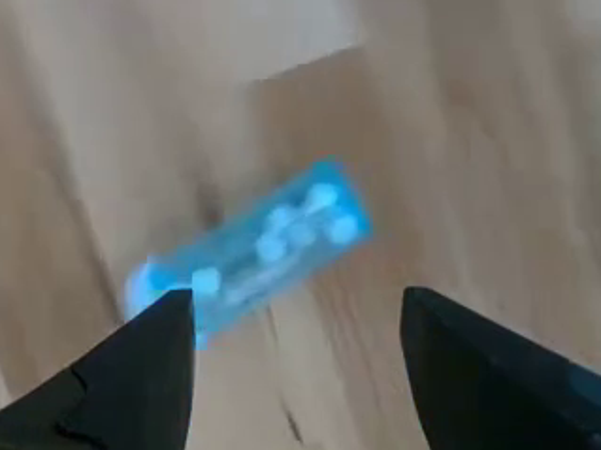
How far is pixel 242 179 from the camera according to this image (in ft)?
0.548

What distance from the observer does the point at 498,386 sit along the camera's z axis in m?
0.075

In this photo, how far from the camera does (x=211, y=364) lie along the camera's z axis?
176 mm

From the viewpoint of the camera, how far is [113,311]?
0.176 meters

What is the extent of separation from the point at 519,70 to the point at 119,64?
0.106 metres

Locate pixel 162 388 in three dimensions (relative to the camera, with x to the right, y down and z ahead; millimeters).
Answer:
(-18, 21, 79)

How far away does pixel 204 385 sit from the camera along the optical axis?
177 mm

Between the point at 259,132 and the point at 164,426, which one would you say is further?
the point at 259,132

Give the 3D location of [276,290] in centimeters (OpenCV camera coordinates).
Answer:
(-0.7, 1.8, 17.1)

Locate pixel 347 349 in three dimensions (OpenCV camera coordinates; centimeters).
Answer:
(1.3, 3.4, 17.2)

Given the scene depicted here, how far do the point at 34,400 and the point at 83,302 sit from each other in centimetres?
11.7

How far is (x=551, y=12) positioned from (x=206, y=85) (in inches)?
3.53

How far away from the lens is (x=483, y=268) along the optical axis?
0.546 ft

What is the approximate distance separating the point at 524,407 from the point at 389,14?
0.378 feet

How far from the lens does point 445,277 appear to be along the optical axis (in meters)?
0.168

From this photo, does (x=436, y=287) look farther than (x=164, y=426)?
Yes

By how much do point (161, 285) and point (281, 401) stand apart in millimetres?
48

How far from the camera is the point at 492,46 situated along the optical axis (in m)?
0.158

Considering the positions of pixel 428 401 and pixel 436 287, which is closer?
pixel 428 401

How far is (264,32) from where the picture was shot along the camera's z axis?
16.1cm

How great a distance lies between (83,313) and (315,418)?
0.242ft
